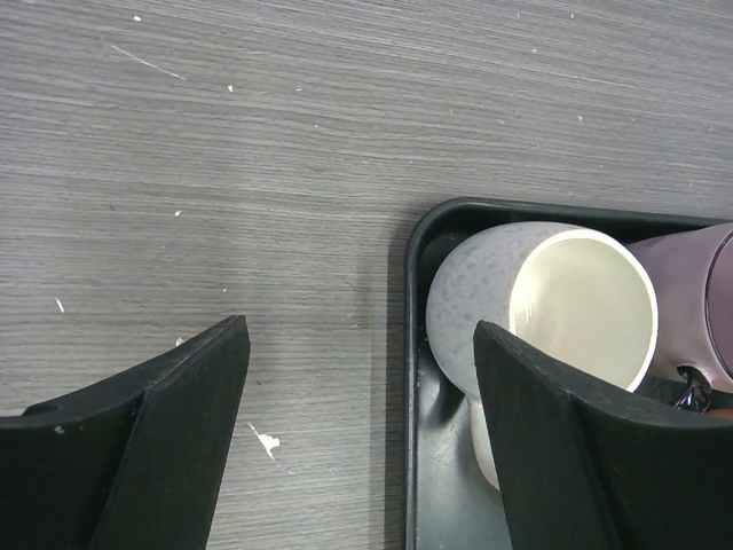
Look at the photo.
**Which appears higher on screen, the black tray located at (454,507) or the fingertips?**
In the frame, the fingertips appear higher than the black tray located at (454,507).

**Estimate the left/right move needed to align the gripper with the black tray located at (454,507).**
My estimate is 5.3 cm right.

